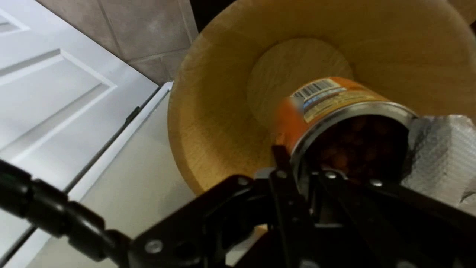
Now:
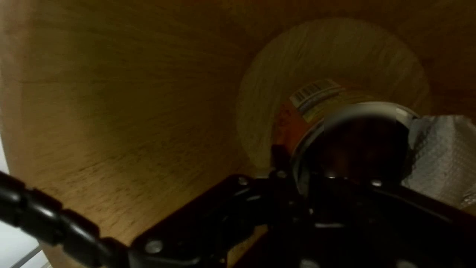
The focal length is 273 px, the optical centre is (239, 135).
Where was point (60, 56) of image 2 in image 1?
[197, 76]
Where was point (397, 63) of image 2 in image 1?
[337, 66]
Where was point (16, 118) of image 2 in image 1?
[178, 104]
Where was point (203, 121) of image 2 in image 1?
[232, 96]
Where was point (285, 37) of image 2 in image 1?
[278, 47]
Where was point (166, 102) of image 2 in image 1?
[220, 88]
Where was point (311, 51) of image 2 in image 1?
[292, 56]
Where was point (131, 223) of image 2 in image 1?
[206, 151]
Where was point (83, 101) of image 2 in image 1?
[197, 93]
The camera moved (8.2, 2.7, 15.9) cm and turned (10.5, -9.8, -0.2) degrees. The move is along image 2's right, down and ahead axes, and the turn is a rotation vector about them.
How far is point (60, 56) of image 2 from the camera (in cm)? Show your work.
In image 1: (197, 76)
Lens distortion: small
Corrected for the turn = (197, 76) rotated by (-10.5, 9.8, 0.2) degrees = (245, 127)
Shift in x = 245 - 60 = 185 px
Pixels from centre = 245 - 239 = 6 px
Depth = (focal length × move right - pixels from centre × move ahead) / shift = (273 × 8.2 - 6 × 15.9) / 185 = (2238.6 - 95.4) / 185 = 2143.2 / 185 = 11.6 cm
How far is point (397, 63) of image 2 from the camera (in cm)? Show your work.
In image 1: (337, 66)
Lens distortion: small
Corrected for the turn = (337, 66) rotated by (-10.5, 9.8, 0.2) degrees = (390, 115)
Shift in y = 115 - 63 = 52 px
Pixels from centre = 115 - 135 = -20 px
Depth = (focal length × move down - pixels from centre × move ahead) / shift = (273 × 2.7 - (-20) × 15.9) / 52 = (737.1 - (-318)) / 52 = 1055.1 / 52 = 20.3 cm
